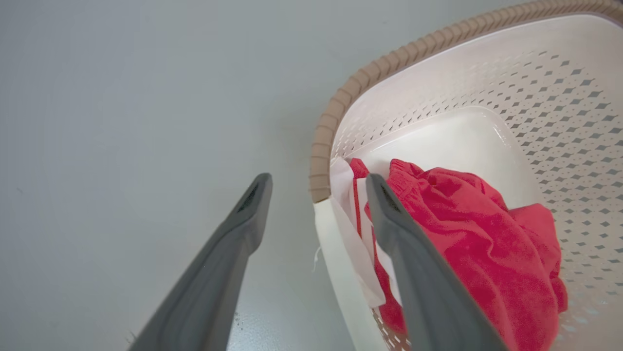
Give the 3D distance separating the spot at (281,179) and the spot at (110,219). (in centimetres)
17.7 cm
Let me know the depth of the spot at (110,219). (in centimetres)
23.5 cm
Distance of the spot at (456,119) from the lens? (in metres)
0.269 m
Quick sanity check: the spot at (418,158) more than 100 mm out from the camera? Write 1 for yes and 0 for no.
1
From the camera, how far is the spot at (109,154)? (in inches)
9.7 in
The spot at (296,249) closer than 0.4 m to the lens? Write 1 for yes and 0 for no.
1
